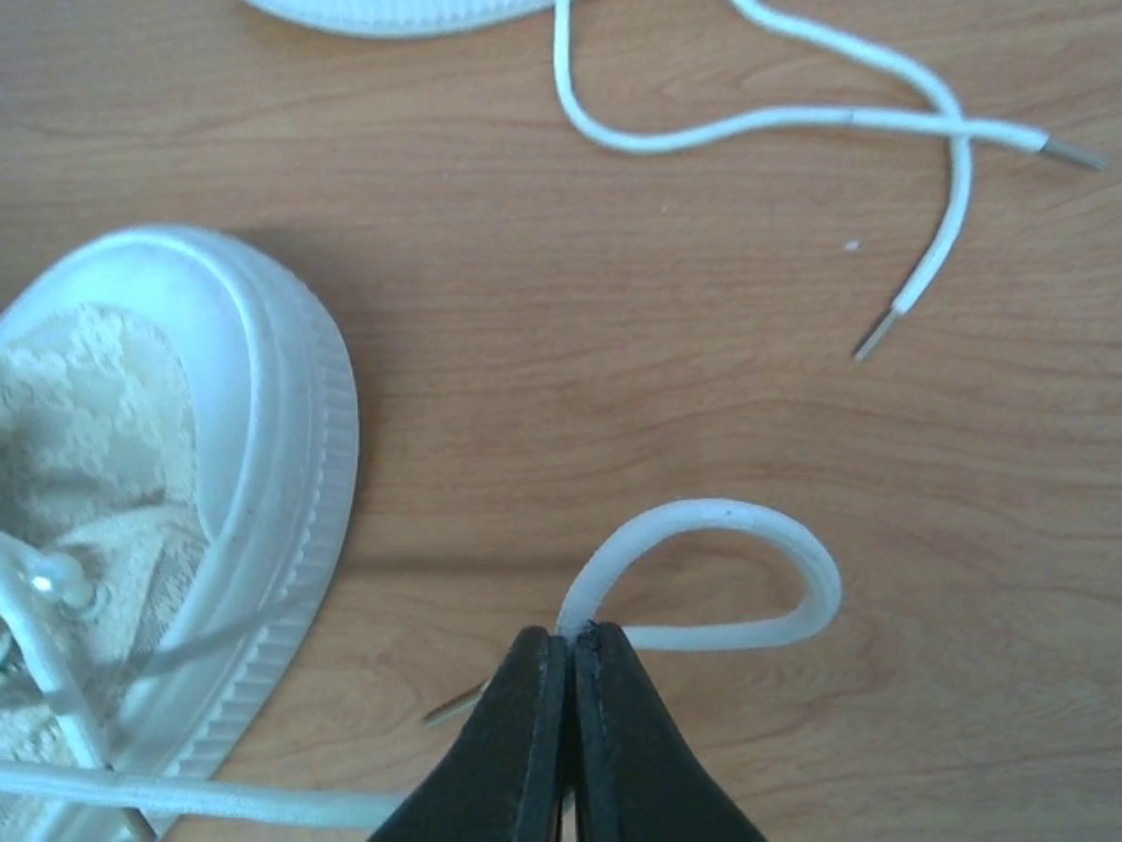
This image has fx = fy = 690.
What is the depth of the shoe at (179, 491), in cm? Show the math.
Actual size ≈ 13.1 cm
Edges: (179, 227), (179, 777)
Size in the image = 777 − 227 = 550 px
Distance from the camera = focal length × actual size / size in the image = 690 × 13.1 / 550 = 16.4 cm
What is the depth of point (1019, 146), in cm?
20.8
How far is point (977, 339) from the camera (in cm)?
19.5
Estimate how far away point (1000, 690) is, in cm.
16.7
